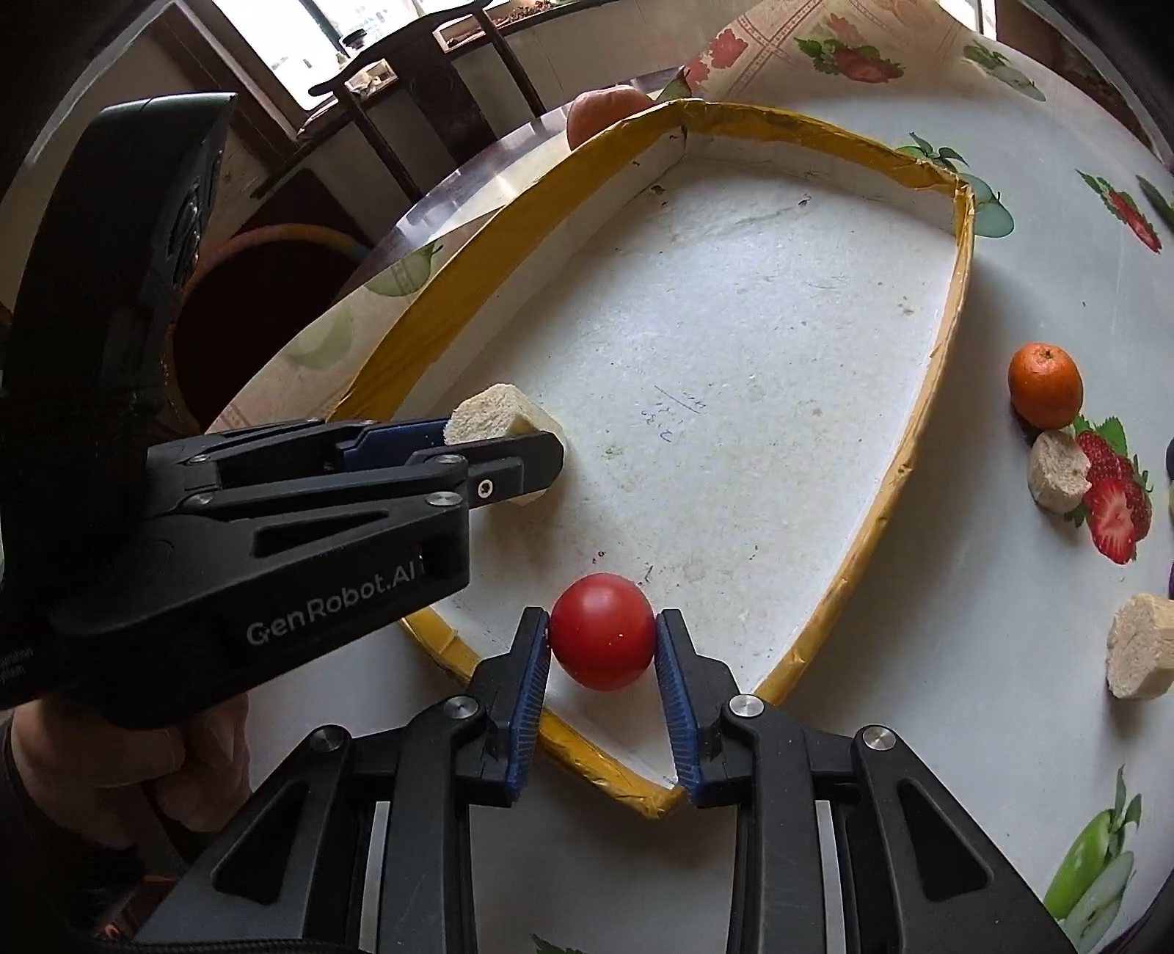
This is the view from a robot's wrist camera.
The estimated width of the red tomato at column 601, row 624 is 2.9cm.
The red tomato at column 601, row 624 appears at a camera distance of 11.0cm.
